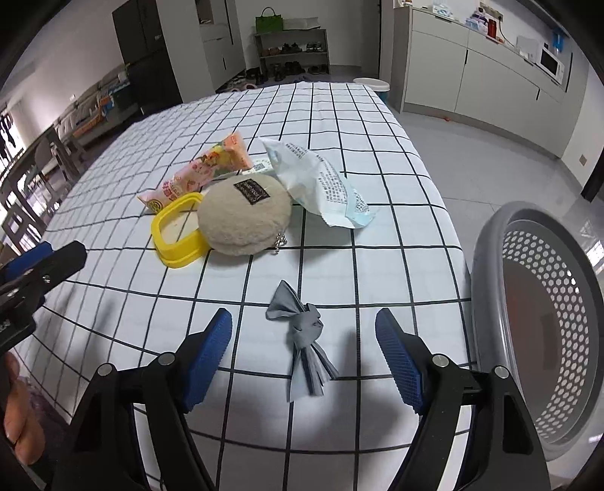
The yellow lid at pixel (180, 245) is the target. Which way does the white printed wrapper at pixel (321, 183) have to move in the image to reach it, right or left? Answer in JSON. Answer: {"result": "left"}
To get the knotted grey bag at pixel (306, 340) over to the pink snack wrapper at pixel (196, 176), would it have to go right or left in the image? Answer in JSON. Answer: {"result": "left"}
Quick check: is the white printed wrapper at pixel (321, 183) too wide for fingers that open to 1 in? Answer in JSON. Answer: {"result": true}
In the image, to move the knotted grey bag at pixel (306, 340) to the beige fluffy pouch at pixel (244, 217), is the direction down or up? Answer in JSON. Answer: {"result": "up"}
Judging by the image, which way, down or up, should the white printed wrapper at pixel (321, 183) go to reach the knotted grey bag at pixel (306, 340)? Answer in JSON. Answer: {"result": "down"}
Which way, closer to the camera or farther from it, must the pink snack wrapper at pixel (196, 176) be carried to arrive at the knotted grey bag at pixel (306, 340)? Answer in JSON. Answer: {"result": "closer"}
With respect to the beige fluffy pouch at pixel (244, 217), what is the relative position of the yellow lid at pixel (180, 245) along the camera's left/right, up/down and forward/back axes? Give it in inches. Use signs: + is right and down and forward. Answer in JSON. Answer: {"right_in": -2.4, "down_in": 0.6, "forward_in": 0.9}
